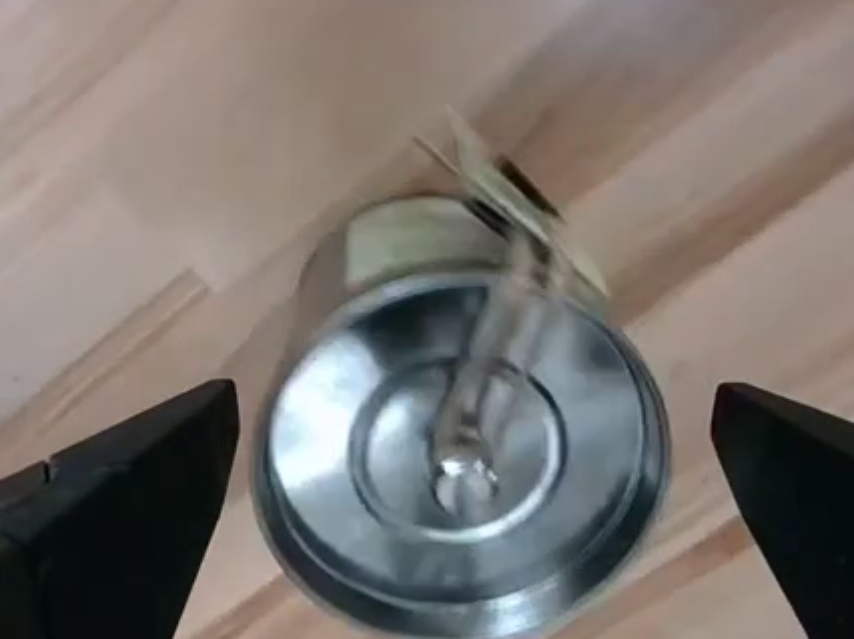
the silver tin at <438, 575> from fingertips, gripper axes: Left: 0.6 centimetres, then down: 3.7 centimetres, then forward: 0.5 centimetres.
